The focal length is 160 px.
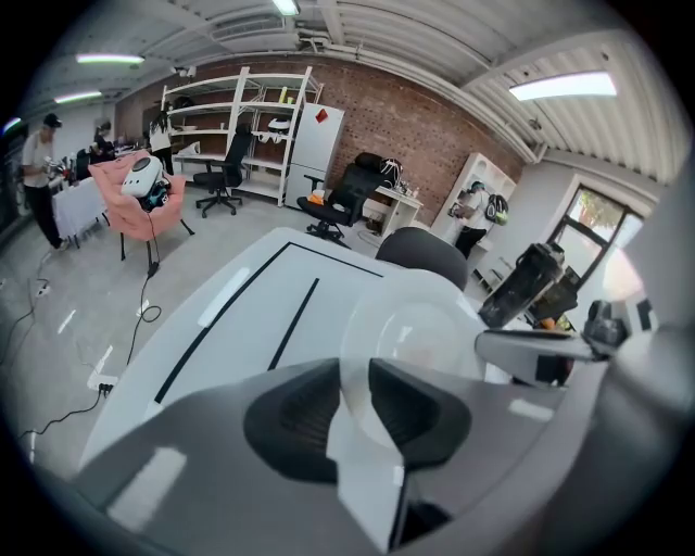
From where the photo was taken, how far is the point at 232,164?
1448 mm

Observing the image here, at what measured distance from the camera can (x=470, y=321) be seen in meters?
0.143

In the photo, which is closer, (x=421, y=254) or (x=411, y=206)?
(x=421, y=254)

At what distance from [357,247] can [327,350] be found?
6.577 feet

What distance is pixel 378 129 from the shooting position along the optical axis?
2.005 m

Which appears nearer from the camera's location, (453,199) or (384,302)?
(384,302)

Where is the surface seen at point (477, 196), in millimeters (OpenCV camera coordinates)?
(1836, -1237, 1941)

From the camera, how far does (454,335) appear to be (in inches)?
5.70

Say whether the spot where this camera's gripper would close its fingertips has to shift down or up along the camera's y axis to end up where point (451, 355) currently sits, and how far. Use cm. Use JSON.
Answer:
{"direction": "down", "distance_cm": 2.3}

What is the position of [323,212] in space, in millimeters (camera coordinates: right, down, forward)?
(-274, -597, 1388)

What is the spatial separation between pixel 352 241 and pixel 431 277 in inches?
82.14

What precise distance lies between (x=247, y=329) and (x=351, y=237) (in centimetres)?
220.6

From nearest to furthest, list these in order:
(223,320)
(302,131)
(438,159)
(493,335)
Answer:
(493,335)
(223,320)
(302,131)
(438,159)

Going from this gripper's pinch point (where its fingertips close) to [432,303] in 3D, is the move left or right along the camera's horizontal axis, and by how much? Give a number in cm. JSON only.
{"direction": "right", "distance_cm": 6.7}

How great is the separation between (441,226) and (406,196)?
2.881 feet

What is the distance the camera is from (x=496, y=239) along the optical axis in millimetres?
2426

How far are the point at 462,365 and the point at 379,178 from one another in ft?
6.083

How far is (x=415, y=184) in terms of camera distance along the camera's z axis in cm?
249.1

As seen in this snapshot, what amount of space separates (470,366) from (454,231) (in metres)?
2.817

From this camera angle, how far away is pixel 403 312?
14.0 centimetres

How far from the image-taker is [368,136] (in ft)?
6.818

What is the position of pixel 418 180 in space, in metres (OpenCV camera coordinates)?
(1.109, -1.684, 2.451)

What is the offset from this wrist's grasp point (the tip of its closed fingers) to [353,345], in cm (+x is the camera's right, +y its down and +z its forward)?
(-0.8, -0.5, 0.3)

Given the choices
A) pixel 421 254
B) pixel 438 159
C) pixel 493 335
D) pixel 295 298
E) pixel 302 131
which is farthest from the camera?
pixel 438 159

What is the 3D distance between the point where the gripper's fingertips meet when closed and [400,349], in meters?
0.041

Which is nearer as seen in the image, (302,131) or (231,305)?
(231,305)

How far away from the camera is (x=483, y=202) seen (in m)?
1.890
